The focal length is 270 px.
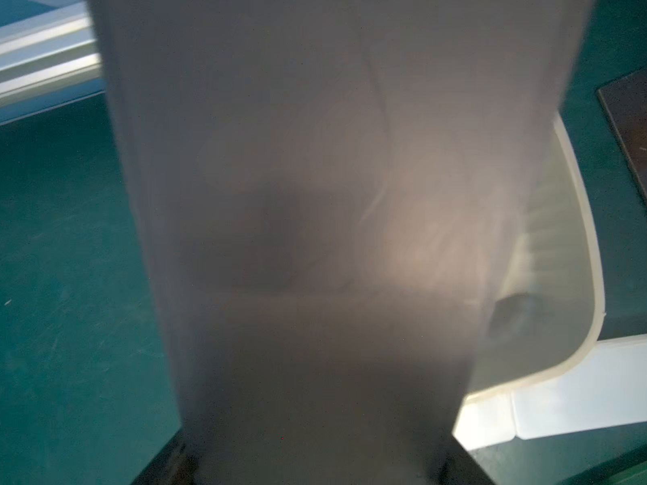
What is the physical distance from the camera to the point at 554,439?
272 millimetres

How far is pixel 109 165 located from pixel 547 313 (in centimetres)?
45.7

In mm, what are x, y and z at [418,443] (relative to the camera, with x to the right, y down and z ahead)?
(22, 43, 61)

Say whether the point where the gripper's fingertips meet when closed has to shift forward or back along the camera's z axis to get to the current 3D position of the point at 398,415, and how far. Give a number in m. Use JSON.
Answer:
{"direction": "back", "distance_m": 0.034}

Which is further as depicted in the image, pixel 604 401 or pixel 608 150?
pixel 608 150

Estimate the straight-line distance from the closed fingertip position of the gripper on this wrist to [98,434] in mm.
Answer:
311

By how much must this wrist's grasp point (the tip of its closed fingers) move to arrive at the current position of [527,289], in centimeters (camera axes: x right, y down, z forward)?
(20.2, -1.0, 17.6)

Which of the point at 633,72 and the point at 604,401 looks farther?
the point at 633,72

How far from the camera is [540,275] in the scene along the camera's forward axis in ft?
0.86

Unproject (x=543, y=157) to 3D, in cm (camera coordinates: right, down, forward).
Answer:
(17.8, -6.5, 22.5)

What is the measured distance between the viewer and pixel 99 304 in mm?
274

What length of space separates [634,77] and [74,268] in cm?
60.8

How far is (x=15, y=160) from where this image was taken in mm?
287

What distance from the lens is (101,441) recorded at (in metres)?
0.26

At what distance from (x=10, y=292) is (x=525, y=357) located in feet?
1.67

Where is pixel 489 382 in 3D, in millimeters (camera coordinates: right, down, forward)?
(138, 110, 225)

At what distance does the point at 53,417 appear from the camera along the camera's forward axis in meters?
0.27

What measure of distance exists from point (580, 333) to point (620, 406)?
102mm

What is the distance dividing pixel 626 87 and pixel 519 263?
0.20 m

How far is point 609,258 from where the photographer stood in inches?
11.03

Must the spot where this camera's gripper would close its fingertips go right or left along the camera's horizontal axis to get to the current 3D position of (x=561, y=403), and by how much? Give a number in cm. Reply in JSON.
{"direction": "right", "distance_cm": 22.5}

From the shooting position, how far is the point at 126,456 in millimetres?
264

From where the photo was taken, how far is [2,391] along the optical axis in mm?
270

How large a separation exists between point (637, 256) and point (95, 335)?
55.9 centimetres
